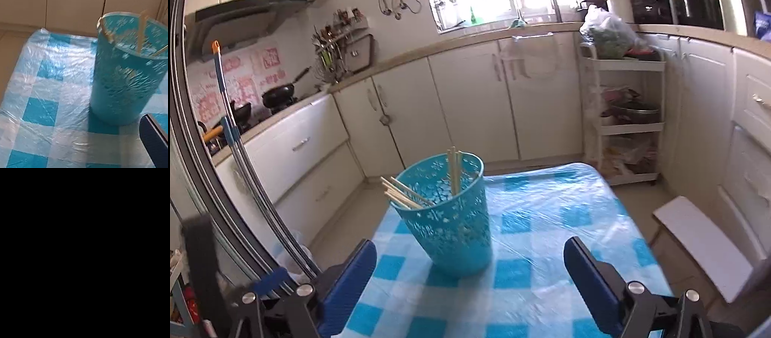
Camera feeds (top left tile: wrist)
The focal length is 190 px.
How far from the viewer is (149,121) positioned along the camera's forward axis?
107 mm

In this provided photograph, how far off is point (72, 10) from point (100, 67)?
1.003m

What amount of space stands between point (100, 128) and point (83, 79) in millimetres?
122

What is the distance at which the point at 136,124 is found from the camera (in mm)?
339

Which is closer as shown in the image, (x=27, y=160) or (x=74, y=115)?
(x=27, y=160)

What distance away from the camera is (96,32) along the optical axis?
4.178ft

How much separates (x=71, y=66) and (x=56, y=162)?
22.8 cm

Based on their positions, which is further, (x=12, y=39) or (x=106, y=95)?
(x=12, y=39)

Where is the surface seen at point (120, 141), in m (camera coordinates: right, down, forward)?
(0.062, 0.098, 0.307)

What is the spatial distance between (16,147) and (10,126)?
41 mm

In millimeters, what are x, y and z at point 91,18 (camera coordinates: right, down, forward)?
(55, -428, 1198)

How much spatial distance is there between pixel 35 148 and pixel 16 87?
13.6 centimetres

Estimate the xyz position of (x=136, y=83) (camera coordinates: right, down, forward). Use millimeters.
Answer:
(71, 0, 249)

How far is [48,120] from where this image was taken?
1.034 feet

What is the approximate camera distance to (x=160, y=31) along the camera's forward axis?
0.299 m

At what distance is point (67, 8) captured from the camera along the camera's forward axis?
1.152m

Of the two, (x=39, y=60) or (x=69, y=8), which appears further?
(x=69, y=8)

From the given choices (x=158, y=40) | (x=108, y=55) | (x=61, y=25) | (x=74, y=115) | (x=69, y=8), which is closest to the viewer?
(x=108, y=55)

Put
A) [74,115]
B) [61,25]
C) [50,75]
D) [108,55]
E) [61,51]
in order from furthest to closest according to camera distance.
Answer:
[61,25], [61,51], [50,75], [74,115], [108,55]

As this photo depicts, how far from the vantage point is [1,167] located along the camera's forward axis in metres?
0.235

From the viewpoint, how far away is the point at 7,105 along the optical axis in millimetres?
319

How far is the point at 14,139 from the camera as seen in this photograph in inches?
10.80

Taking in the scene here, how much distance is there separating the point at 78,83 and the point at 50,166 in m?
0.186
